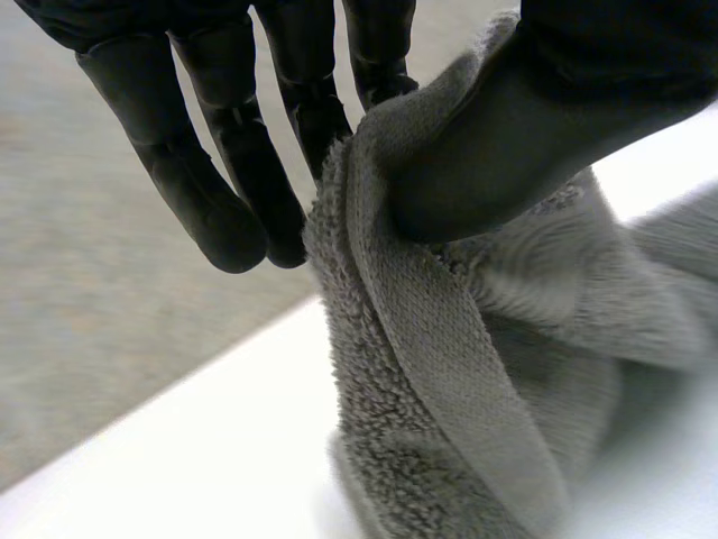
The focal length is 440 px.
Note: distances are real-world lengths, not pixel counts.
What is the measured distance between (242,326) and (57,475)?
11.67 inches

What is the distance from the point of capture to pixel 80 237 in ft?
1.944

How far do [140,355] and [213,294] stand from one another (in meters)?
0.133

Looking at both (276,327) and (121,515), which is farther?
(276,327)

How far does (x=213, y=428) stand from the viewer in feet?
1.523

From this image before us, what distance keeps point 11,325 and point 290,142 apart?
45.9 cm

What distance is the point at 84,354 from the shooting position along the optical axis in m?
0.605

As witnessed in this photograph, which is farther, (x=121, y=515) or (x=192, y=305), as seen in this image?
(x=192, y=305)

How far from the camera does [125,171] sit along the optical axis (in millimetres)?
608

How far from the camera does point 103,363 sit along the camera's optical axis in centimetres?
61.6

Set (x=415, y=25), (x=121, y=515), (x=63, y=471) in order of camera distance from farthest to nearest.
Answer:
(x=415, y=25)
(x=63, y=471)
(x=121, y=515)

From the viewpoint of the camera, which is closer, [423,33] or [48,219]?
[48,219]

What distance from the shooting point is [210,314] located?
0.672 metres

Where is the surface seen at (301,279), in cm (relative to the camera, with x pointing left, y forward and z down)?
(9.7, 72.6, 1.0)

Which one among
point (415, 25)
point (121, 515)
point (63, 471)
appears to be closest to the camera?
point (121, 515)

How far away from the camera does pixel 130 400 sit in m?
0.633

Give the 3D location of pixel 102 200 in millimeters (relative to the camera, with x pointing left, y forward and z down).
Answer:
(353, 600, -100)

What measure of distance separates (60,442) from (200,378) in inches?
8.03

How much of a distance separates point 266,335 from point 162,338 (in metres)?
0.151

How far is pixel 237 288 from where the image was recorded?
0.685 meters

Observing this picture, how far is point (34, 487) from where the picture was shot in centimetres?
54.0

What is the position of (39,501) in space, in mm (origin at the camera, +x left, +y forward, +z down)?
(365, 498, 260)

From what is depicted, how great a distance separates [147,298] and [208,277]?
3.48 inches
